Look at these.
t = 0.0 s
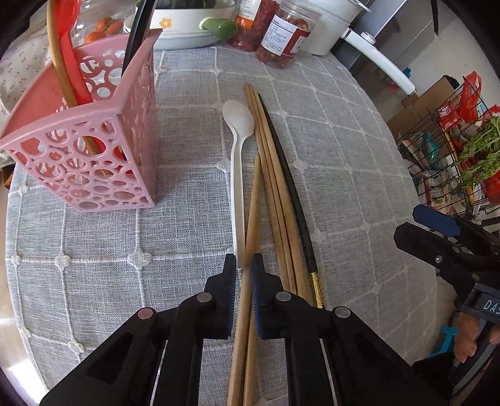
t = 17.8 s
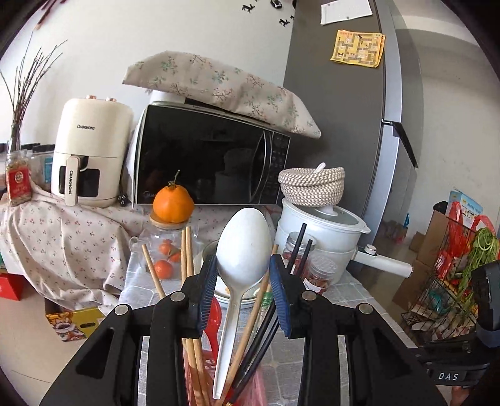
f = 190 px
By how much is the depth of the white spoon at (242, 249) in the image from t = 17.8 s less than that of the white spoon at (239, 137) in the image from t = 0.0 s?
46 millimetres.

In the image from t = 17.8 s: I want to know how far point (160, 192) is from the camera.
336 millimetres.

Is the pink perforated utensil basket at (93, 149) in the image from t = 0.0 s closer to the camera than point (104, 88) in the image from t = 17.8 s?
Yes.

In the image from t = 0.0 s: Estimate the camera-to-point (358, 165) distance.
207 millimetres.

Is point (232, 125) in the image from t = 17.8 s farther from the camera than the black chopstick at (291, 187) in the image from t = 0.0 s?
Yes.

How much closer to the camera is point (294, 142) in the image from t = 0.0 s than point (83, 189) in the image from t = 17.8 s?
169 millimetres.

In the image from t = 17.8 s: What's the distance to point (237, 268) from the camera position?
113 millimetres.

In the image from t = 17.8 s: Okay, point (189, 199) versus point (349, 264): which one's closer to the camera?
Point (189, 199).

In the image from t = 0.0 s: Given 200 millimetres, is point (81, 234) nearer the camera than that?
Yes.

